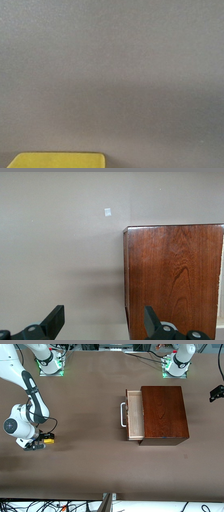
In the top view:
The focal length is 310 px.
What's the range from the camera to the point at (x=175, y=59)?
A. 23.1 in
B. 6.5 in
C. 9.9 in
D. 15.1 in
B. 6.5 in
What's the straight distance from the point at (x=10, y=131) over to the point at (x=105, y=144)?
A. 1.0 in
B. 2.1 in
B. 2.1 in
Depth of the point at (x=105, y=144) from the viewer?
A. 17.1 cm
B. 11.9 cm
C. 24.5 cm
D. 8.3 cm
A. 17.1 cm
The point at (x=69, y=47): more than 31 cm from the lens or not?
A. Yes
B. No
B. No
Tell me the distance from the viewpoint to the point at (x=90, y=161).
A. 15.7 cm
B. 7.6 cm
A. 15.7 cm
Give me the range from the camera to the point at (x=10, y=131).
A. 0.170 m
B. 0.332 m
A. 0.170 m
